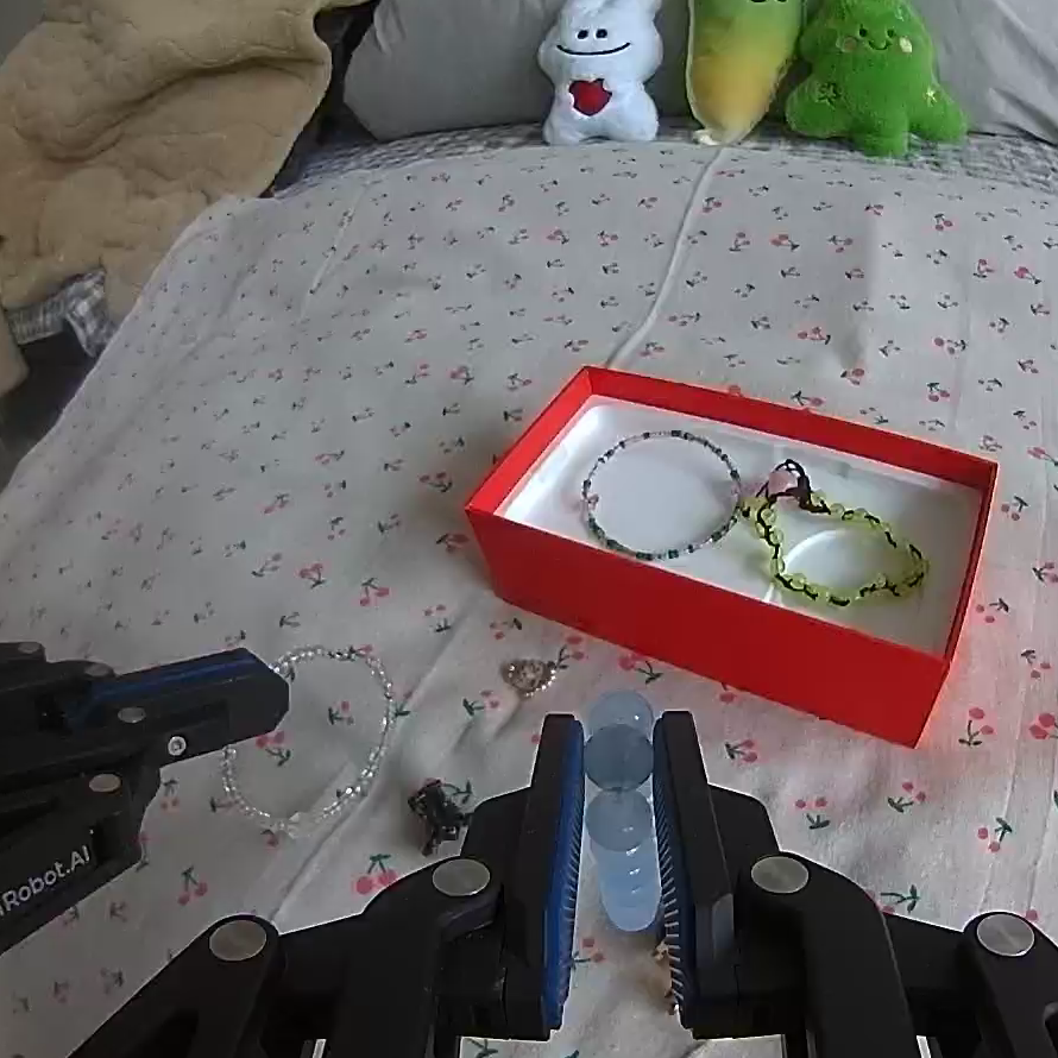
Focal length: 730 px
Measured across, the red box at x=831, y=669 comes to 11 centimeters.
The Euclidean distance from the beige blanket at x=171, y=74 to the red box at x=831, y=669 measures 101 centimeters.
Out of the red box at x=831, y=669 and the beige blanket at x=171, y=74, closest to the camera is the red box.
